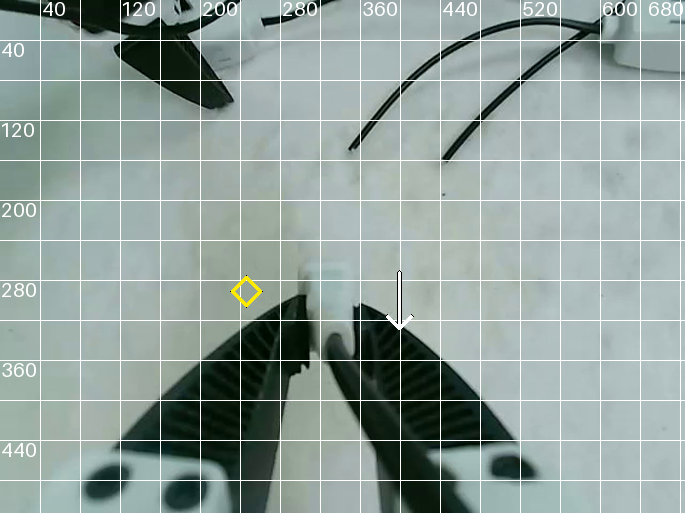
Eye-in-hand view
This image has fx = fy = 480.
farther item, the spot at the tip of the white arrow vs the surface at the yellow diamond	surface at the yellow diamond
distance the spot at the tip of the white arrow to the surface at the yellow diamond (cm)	11
